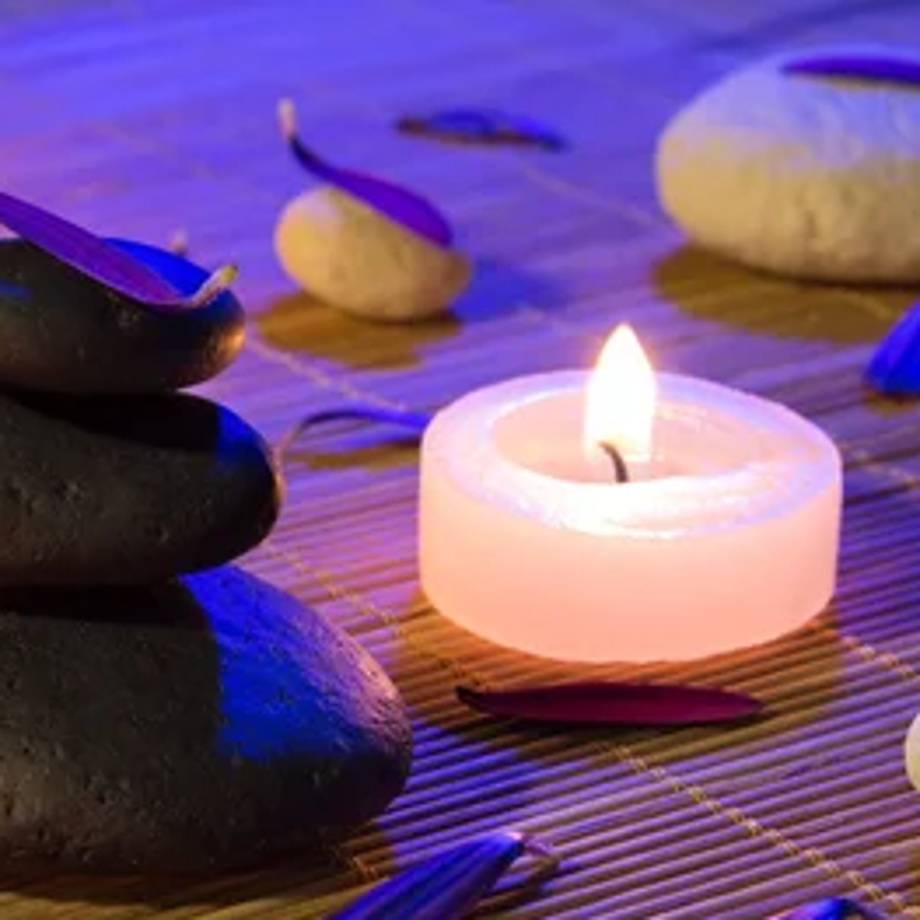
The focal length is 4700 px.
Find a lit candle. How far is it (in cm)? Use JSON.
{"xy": [627, 515], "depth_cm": 45.3}
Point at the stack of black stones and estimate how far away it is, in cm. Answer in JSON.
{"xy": [78, 603], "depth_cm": 42.0}
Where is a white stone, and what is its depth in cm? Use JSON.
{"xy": [890, 180], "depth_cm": 54.0}
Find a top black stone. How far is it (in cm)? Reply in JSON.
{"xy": [68, 323], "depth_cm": 40.4}
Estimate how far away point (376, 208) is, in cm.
53.9
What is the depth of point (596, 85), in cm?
62.7
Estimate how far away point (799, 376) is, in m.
0.523
